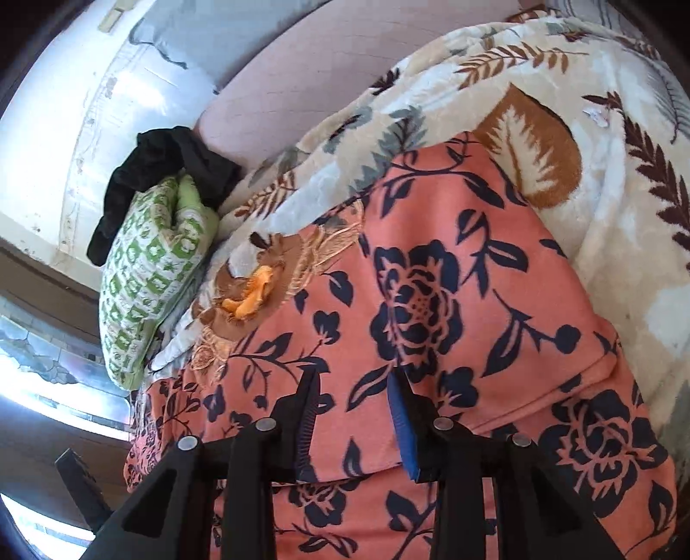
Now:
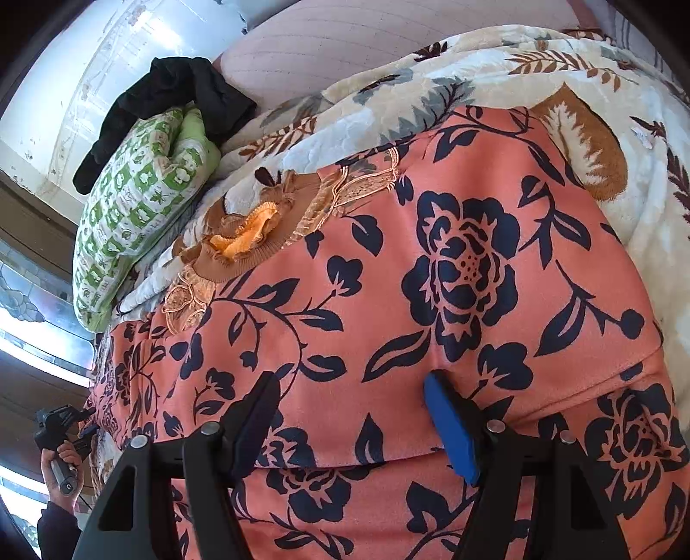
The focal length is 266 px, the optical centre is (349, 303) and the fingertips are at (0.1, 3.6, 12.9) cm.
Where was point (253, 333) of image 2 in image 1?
[261, 380]
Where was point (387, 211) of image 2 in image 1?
[355, 265]
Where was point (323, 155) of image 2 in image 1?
[303, 214]
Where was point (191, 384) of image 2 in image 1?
[218, 425]
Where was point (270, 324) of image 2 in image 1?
[274, 372]
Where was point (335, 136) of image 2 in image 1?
[310, 195]
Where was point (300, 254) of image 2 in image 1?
[291, 312]
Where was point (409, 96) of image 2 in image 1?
[369, 139]
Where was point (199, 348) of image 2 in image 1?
[222, 396]
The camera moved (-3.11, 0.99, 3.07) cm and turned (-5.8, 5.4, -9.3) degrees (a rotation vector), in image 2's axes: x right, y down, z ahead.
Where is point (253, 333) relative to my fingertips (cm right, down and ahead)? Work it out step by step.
In image 1: (261, 380)
Lens distortion: too large to triangulate
Depth by eye ≈ 15.3 cm
Right of the camera ≈ -5.8 cm
Down from the camera ≈ 1.8 cm
Offset = (right, down, depth) - fingertips = (-5.8, 1.8, 15.3) - (0.1, 3.6, 12.9) = (-5.9, -1.8, 2.4) cm
Is that point where the fingertips would close? no
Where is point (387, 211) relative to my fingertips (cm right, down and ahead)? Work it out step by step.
In image 1: (355, 265)
Lens distortion: small
Without the rotation = (355, 265) rotated by (5.8, -5.4, 9.3) degrees = (338, 237)
Parallax in x = 338 - 387 = -49 px
Pixels from centre = 338 - 349 = -11 px
Depth = (focal length * move right - pixels from centre * move ahead) / parallax = (266 * (-3.11) - (-11) * 3.07) / (-49) = (-827.26 - (-33.77)) / (-49) = -793.49 / (-49) = 16.2 cm
Right of the camera ≈ 2.4 cm
Down from the camera ≈ -5.9 cm
Offset = (right, down, depth) - fingertips = (2.4, -5.9, 16.2) - (0.1, 3.6, 12.9) = (2.3, -9.5, 3.3) cm
Is that point where the fingertips would close? no
